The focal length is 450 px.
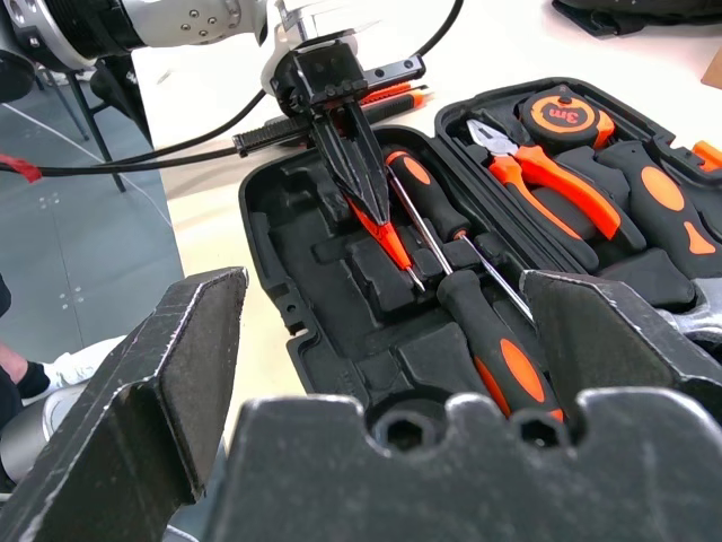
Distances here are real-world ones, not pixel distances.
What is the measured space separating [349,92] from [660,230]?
197mm

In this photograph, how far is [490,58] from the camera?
43.4cm

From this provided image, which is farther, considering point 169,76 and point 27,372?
point 27,372

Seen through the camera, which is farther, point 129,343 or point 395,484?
point 129,343

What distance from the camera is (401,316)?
244mm

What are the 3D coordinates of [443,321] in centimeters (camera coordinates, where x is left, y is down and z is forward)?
(-4.8, 2.9, 23.8)

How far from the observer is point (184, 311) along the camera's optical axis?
0.069 m

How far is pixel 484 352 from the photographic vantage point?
0.215m

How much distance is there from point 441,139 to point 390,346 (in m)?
0.162

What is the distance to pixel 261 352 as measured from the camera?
9.79 inches

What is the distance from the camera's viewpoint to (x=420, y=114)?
0.381 m

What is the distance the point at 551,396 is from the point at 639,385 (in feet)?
0.481

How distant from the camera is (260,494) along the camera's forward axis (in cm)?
4.3

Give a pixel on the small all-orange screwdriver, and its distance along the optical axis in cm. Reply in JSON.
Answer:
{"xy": [389, 243], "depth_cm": 26.0}

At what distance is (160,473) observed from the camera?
2.50 inches

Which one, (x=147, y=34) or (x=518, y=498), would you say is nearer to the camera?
(x=518, y=498)

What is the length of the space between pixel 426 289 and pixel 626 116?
0.703ft

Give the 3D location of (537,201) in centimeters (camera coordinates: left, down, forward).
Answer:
(-11.2, -4.1, 27.3)
